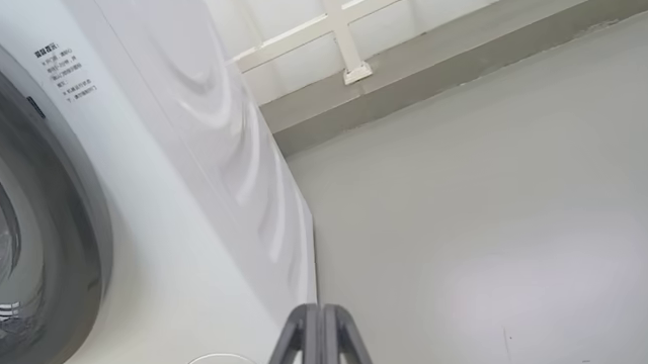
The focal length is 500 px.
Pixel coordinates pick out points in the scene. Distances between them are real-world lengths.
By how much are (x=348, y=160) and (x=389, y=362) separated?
58.0cm

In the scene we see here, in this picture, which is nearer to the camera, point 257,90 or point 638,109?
point 638,109

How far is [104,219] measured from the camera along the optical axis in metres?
0.434

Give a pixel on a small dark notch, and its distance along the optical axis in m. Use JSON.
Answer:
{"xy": [33, 105], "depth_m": 0.376}

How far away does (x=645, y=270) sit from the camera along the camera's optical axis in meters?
0.568

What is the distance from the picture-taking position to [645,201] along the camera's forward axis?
0.656 meters

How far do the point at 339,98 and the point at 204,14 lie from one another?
1.713 ft

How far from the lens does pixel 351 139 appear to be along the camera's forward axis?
1.199m

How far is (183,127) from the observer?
482 mm

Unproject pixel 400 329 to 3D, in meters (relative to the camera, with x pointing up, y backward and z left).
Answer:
(-0.194, -0.644, -0.101)

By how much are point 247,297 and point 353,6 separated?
0.798 m

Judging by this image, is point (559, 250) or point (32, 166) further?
point (559, 250)

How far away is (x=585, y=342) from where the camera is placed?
523 millimetres

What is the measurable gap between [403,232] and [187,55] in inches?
17.28

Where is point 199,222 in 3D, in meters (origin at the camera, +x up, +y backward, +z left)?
(-0.039, -0.462, 0.117)

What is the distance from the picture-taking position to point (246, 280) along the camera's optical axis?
0.498 meters

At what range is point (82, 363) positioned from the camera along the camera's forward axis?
550mm

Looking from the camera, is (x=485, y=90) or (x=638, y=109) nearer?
(x=638, y=109)
